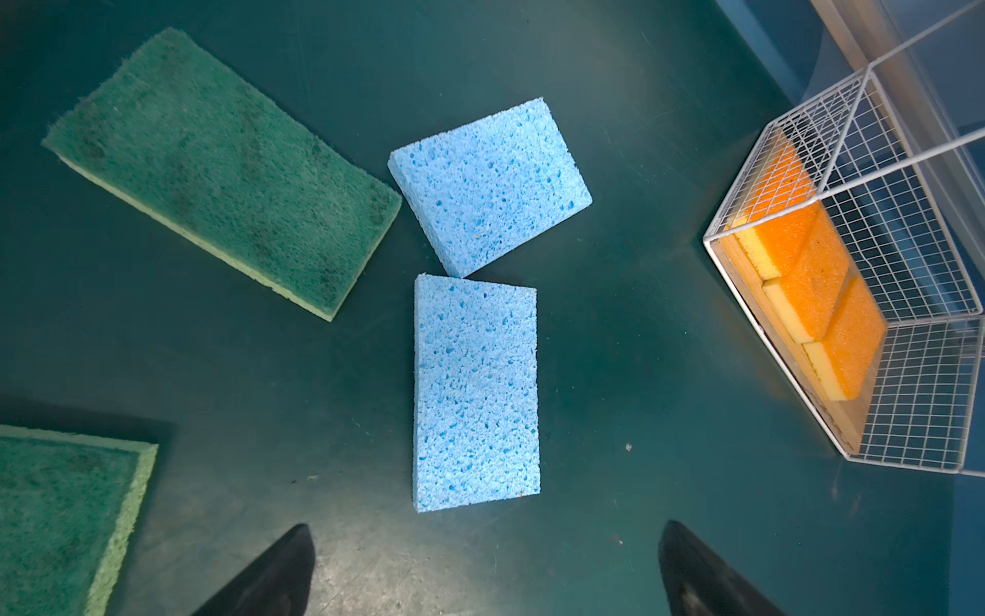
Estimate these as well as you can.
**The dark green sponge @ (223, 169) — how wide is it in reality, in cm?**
7.8 centimeters.

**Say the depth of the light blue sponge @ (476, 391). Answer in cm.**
19.6 centimeters.

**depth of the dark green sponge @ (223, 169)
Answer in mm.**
158 millimeters.

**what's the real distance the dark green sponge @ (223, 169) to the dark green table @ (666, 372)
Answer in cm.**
30.7 centimeters.

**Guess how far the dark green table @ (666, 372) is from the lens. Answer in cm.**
27.6 centimeters.

